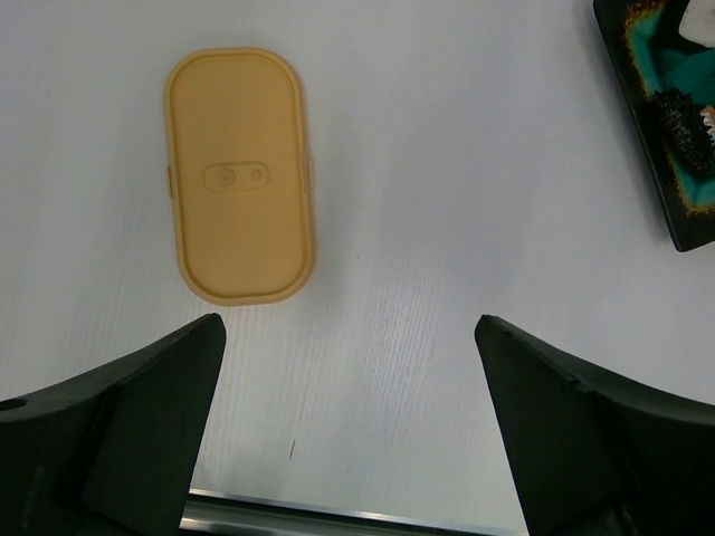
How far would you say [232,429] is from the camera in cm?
33.0

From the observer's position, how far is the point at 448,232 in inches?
13.37

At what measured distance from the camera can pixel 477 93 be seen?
338mm

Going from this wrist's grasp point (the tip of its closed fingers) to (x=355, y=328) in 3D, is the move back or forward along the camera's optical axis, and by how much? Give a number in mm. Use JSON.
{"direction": "forward", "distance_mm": 187}

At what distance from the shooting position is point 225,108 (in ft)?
1.036

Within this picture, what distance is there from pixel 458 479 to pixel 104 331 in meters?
0.296

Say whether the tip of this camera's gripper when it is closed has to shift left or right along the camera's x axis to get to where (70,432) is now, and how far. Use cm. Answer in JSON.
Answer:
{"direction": "left", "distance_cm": 4.4}

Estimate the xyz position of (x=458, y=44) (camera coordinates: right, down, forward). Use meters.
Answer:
(0.077, -0.177, 0.336)

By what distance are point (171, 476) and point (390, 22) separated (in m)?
0.337

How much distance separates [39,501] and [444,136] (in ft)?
1.070

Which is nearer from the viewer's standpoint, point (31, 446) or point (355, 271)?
point (31, 446)

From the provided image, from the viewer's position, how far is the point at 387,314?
33.8 cm

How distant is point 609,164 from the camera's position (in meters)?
0.349

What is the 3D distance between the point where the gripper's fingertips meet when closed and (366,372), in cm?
19.7

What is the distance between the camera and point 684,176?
33.8 cm

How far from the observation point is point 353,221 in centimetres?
33.3

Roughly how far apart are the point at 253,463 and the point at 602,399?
0.309m

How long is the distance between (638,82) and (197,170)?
34.0cm

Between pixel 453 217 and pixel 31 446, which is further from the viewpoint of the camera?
pixel 453 217

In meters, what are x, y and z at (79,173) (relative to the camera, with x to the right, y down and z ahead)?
(-0.204, -0.072, 0.315)

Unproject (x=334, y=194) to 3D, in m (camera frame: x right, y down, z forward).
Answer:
(-0.019, -0.059, 0.331)

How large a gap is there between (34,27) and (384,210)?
0.932 ft

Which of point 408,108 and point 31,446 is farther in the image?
point 408,108

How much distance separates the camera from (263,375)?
33.1cm

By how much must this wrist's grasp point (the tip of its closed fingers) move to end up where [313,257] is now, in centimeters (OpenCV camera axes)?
(-3.3, -3.0, 18.2)
